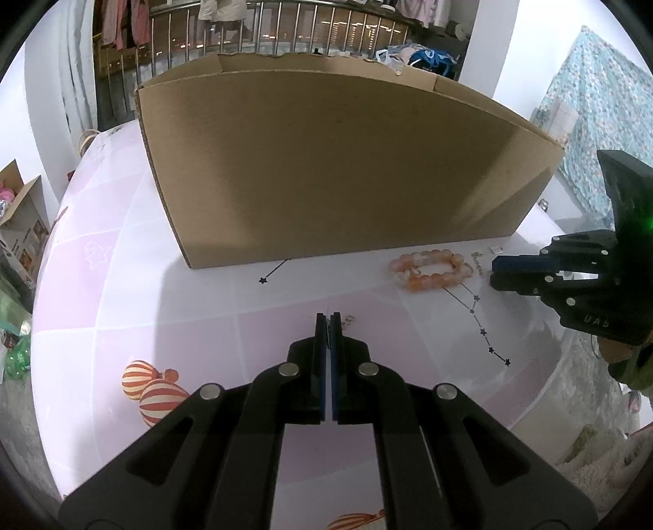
Pick the nearer of the point at (318, 221) and the cardboard box at pixel (335, 163).
The cardboard box at pixel (335, 163).
Is the counter at pixel (196, 294) more than 200 mm from where the picture was taken?
Nope.
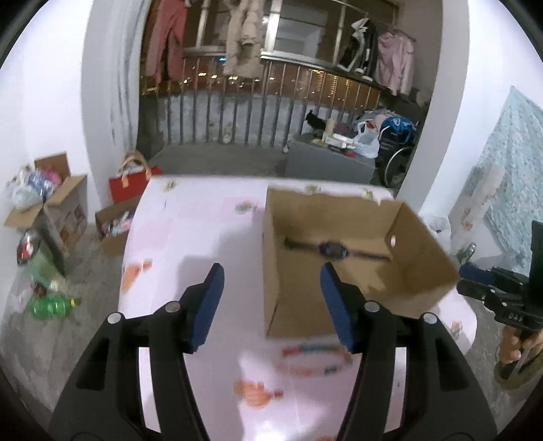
Pick the nearer of the point at (291, 116) and the bench at pixel (204, 237).
The bench at pixel (204, 237).
Is the watch at pixel (331, 249) more than 600 mm from where the picture was taken?
Nope.
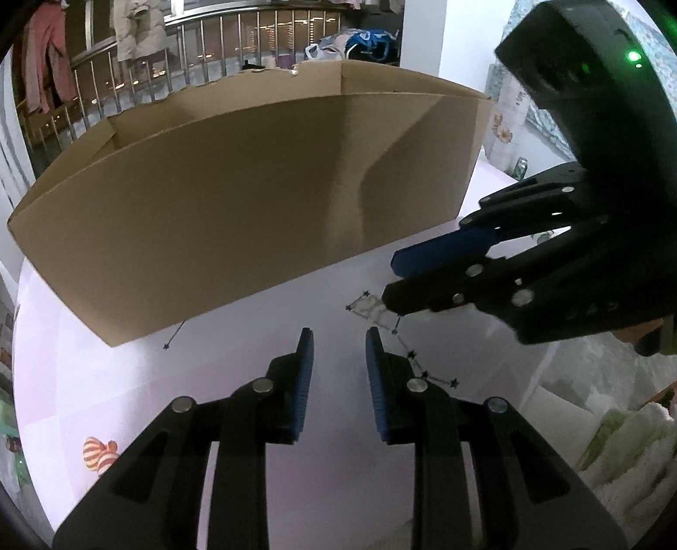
Is the point at (352, 244) more than 330 mm from where the picture was taken?
Nope.
